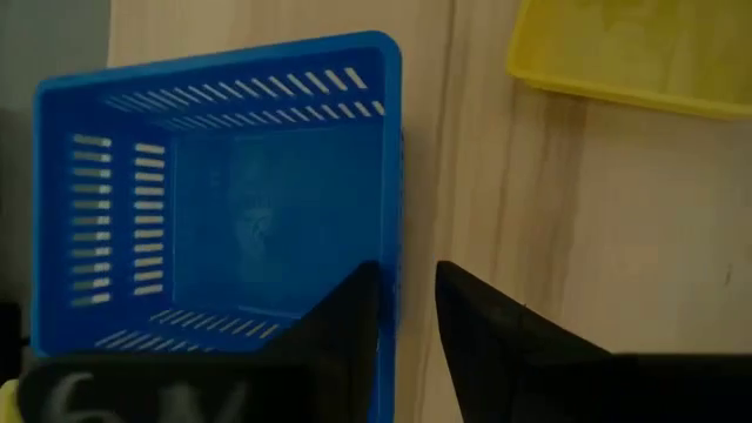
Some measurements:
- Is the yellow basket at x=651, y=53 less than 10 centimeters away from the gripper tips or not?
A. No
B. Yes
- A
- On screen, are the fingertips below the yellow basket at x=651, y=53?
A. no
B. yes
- B
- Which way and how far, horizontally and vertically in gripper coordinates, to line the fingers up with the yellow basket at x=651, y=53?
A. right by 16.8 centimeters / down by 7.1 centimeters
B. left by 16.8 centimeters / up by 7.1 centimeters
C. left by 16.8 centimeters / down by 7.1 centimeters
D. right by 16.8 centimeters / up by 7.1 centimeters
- D
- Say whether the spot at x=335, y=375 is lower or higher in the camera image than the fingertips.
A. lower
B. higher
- A
